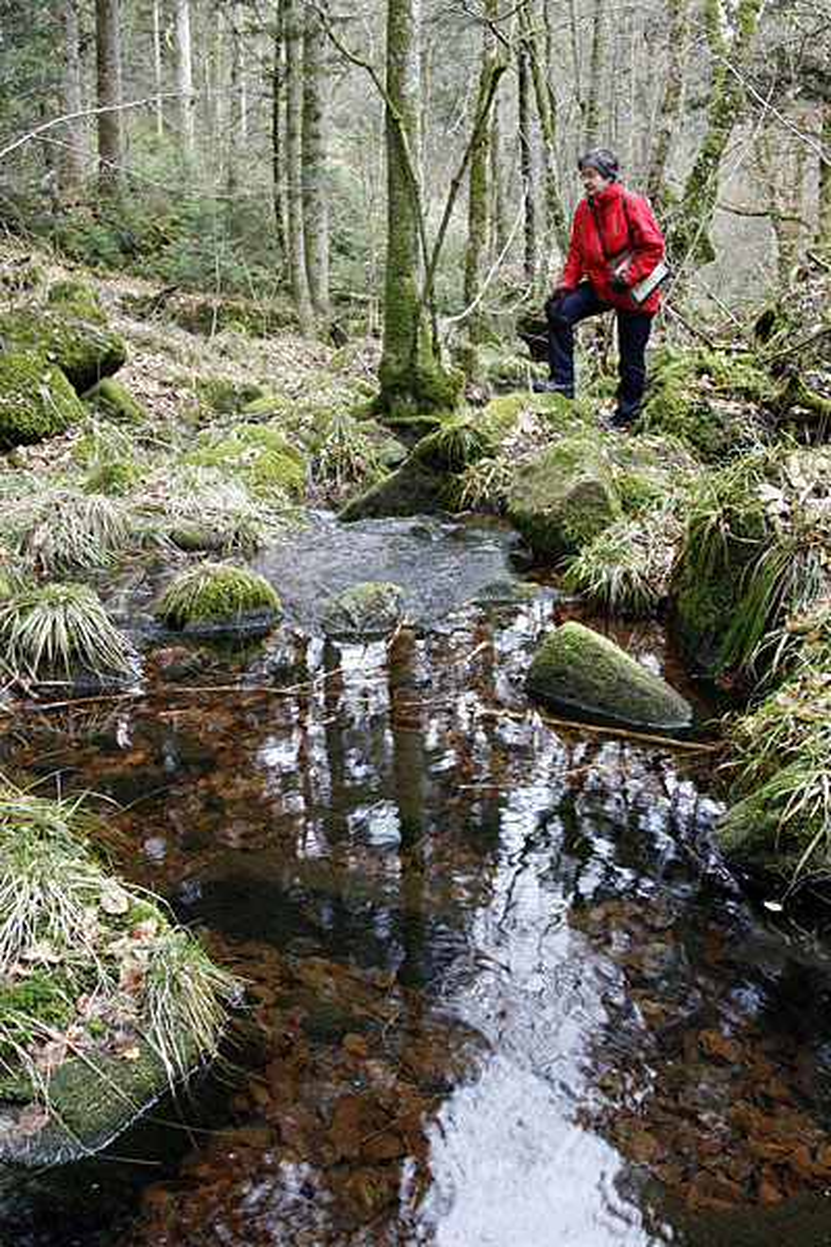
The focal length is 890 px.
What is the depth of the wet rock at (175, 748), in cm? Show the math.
Endpoints: (143, 726), (210, 771)
Actual size ≈ 42.2 cm
Apparent size = sqrt((210 - 143)^2 + (771 - 726)^2) = 81 px
Distance = focal length * actual size / apparent size = 890 * 42.2 / 81 = 463.7 cm
